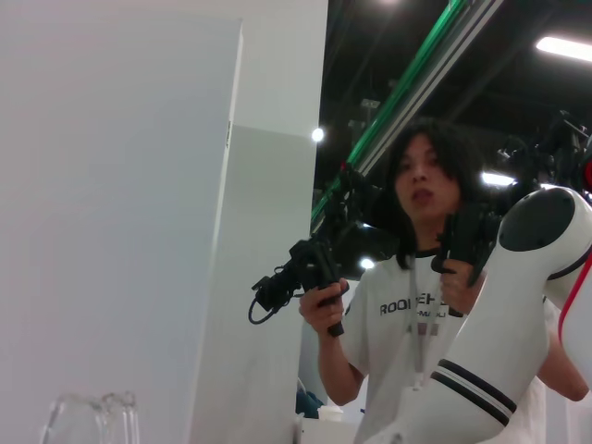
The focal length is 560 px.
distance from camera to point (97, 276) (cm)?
79.3 centimeters
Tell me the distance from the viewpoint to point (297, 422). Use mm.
1796 millimeters
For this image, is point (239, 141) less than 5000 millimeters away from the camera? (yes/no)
yes
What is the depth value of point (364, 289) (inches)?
47.0 inches
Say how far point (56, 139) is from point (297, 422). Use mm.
1275 millimeters
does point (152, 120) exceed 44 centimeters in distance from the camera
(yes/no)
yes
